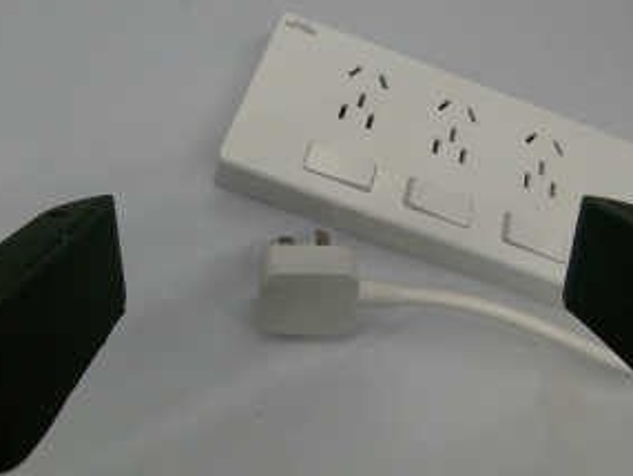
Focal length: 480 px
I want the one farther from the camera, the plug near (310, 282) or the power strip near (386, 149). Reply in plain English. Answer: I think the power strip.
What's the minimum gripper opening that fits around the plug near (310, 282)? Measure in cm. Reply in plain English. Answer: Around 3.5 cm, I'd say.
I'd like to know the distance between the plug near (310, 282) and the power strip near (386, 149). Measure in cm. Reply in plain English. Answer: Just about 7.2 cm.
